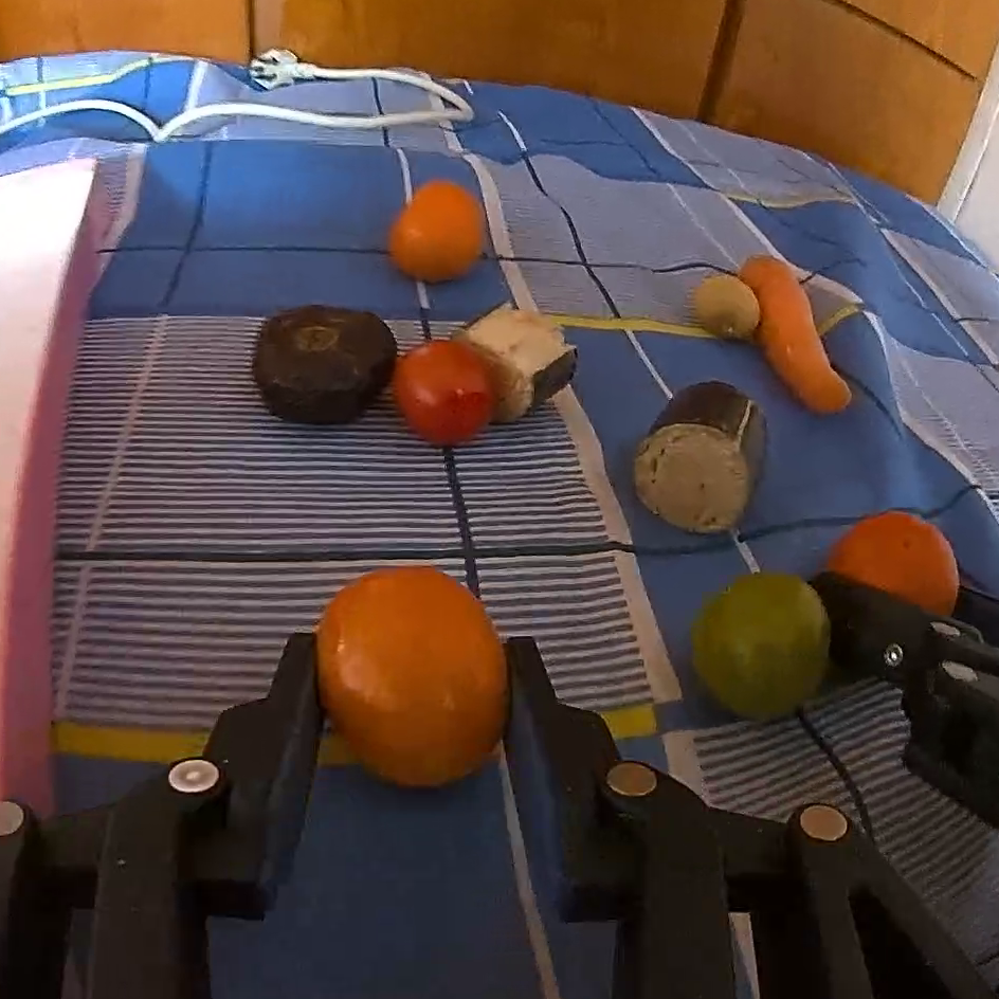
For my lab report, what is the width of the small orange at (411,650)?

approx. 31 mm

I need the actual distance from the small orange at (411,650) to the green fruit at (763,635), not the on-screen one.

approx. 76 mm

